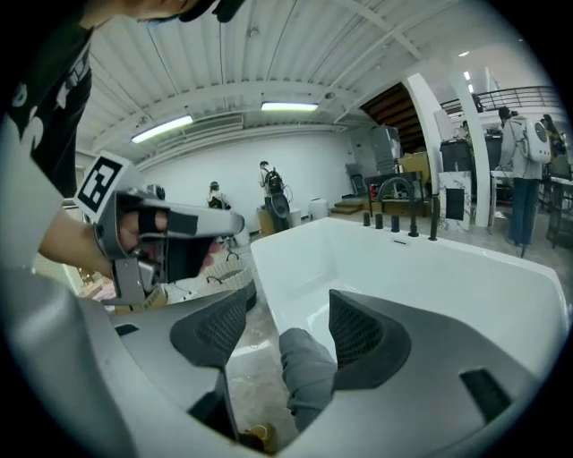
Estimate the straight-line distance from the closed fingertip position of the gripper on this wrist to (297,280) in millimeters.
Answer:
994

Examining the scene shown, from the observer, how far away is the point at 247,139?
9.831 ft

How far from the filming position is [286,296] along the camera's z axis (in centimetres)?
97.3

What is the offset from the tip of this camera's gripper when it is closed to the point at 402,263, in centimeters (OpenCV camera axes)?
(58.9, 13.2, 44.8)

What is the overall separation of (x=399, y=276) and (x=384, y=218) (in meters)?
2.28

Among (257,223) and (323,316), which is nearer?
(323,316)

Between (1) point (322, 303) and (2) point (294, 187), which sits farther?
(2) point (294, 187)

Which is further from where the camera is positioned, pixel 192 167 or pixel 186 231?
pixel 192 167

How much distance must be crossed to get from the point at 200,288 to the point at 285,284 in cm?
123.7

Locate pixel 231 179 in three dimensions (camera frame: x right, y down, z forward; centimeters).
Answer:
(-138.8, -118.1, 310.4)

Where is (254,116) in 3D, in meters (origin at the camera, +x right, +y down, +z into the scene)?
(-0.762, -2.558, 2.579)

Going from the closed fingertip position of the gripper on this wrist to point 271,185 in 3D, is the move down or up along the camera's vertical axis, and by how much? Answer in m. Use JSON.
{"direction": "up", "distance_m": 0.805}

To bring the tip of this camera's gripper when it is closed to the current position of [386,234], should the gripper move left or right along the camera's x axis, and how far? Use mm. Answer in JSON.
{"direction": "right", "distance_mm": 533}

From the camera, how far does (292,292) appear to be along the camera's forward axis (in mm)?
990

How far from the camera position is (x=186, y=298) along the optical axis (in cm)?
126.0

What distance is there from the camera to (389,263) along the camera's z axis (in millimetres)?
626

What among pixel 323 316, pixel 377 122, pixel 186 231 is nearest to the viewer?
pixel 186 231

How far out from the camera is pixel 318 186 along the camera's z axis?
3.85m

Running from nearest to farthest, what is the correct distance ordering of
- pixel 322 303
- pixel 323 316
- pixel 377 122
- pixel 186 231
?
pixel 186 231
pixel 323 316
pixel 322 303
pixel 377 122

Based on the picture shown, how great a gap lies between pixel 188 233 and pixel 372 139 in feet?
12.36

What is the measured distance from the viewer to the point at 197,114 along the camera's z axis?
183.7 cm

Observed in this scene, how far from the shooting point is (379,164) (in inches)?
102.15

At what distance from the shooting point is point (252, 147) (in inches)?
123.72

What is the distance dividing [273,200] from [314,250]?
5.158 ft

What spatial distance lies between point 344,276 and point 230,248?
2.51m

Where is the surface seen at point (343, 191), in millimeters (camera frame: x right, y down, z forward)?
(1815, -1151, 4166)

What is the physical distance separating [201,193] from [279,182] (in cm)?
200.9
